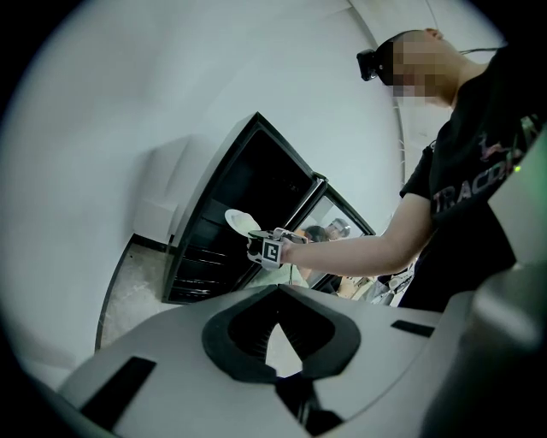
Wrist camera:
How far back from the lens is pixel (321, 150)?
About 101.7 centimeters.
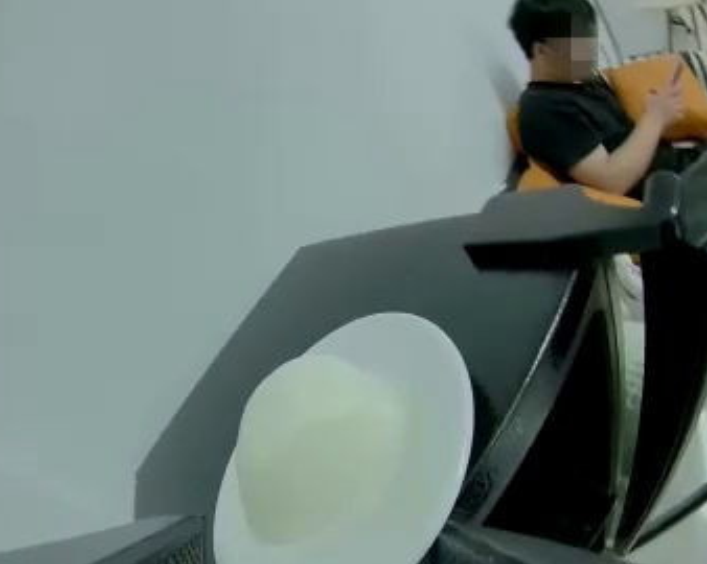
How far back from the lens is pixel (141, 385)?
About 38.8 centimeters.
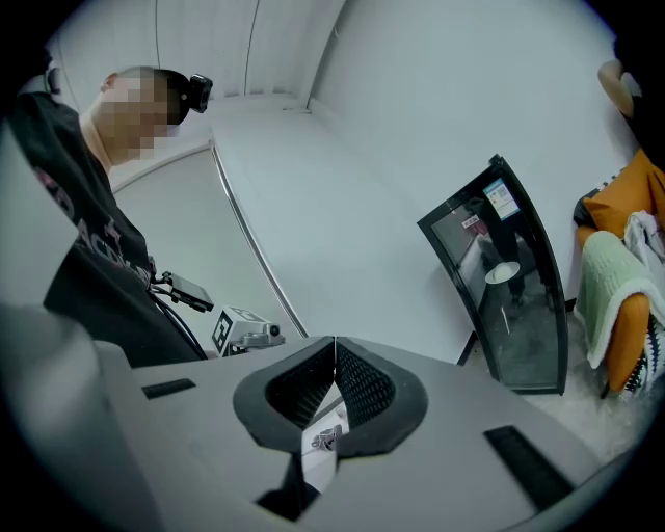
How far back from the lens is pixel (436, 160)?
About 78.3 centimeters.
